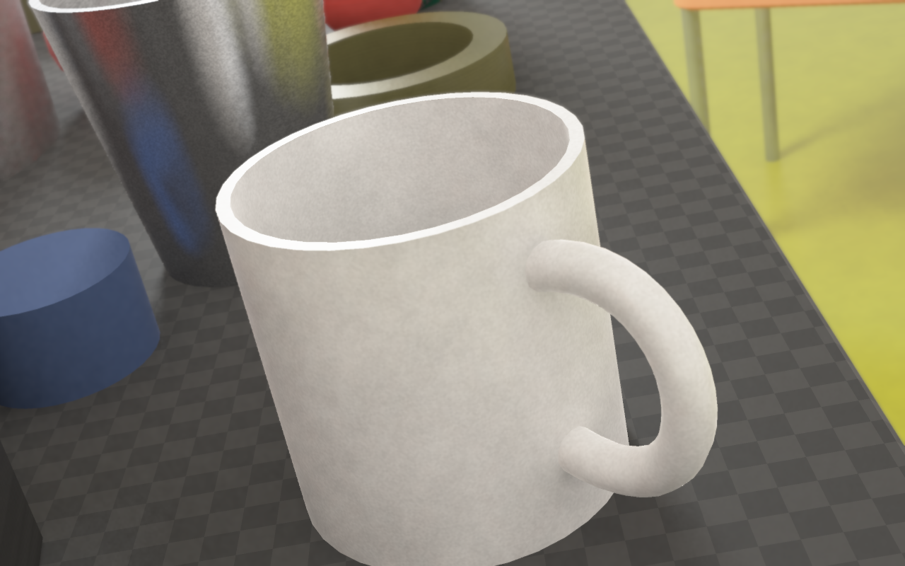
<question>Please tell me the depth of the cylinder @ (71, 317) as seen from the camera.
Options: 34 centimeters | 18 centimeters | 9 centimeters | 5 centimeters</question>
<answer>34 centimeters</answer>
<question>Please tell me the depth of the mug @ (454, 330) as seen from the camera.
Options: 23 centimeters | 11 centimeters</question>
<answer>23 centimeters</answer>
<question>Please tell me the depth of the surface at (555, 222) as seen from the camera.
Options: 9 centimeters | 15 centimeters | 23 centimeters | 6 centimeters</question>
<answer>23 centimeters</answer>
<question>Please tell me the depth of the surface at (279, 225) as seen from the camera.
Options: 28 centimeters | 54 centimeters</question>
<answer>28 centimeters</answer>
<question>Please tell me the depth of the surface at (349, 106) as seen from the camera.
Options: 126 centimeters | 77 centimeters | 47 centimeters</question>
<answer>47 centimeters</answer>
